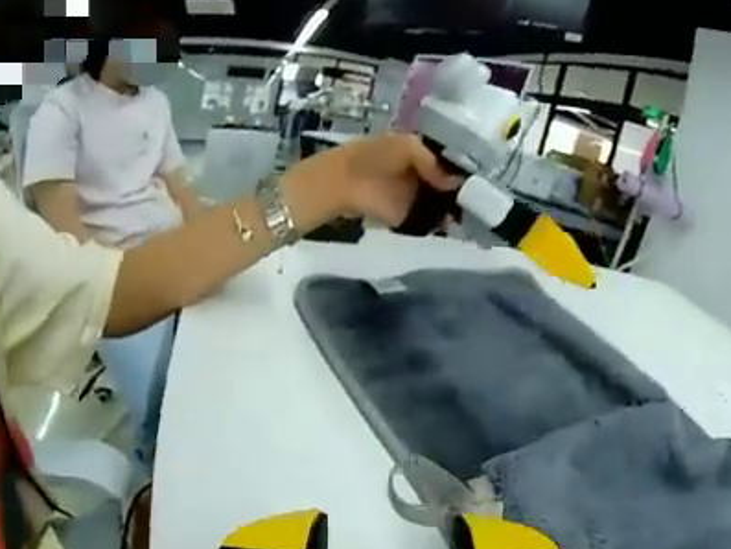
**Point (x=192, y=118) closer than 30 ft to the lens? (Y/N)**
Y.

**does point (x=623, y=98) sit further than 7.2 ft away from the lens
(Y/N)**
Y.

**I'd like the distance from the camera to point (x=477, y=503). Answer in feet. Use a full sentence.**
The camera's distance to point (x=477, y=503) comes out to 0.5 ft.

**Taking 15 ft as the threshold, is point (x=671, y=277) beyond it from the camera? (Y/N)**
N.

